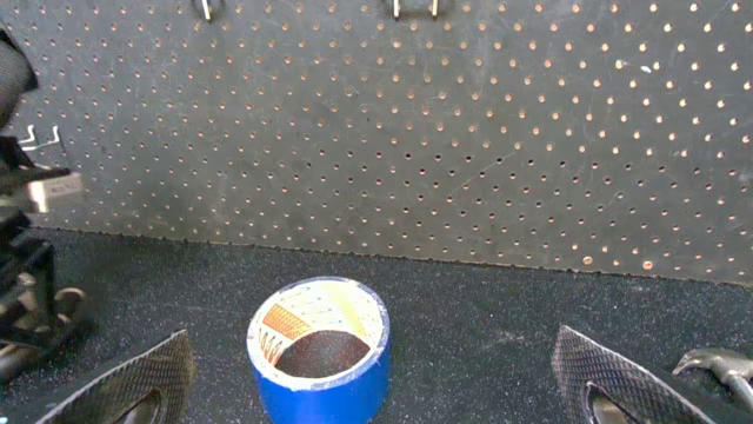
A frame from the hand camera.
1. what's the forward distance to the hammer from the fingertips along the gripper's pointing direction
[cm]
11.1
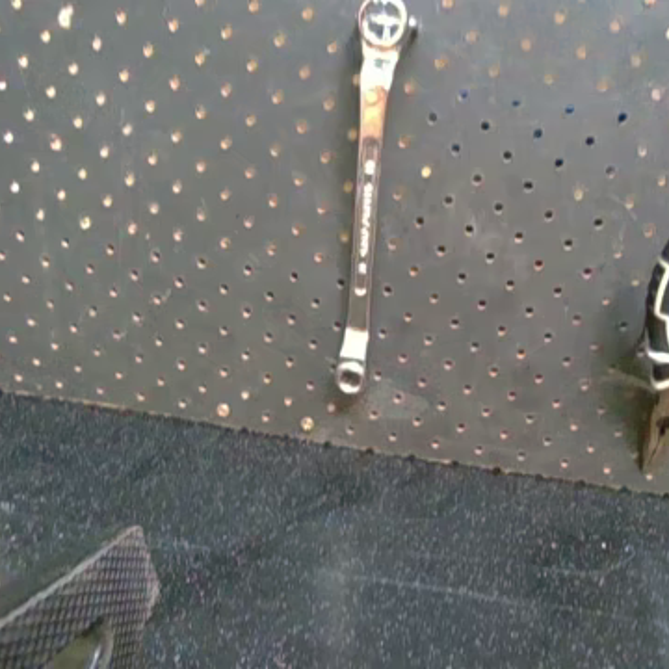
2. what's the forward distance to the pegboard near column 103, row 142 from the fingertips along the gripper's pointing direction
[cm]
24.0
